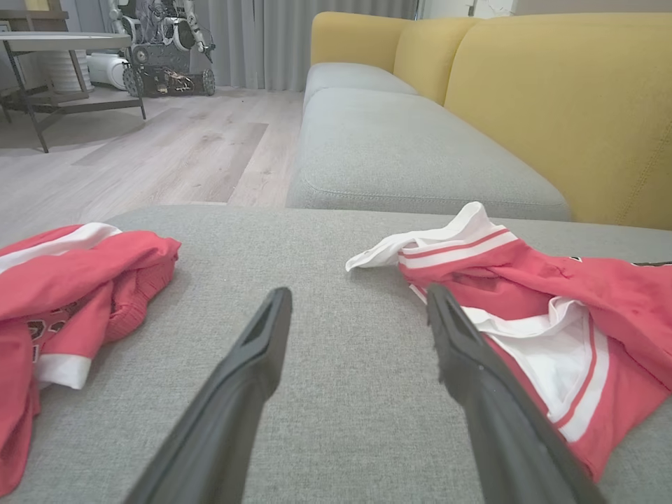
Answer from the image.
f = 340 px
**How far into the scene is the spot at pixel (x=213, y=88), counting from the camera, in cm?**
about 306.3 cm

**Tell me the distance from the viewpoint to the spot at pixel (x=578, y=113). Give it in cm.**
about 70.1 cm

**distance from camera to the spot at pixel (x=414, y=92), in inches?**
about 68.1 in

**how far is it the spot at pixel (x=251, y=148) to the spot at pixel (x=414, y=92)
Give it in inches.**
about 35.0 in

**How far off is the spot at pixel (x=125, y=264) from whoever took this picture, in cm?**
about 25.6 cm

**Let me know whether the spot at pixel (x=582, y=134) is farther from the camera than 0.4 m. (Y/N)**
Y

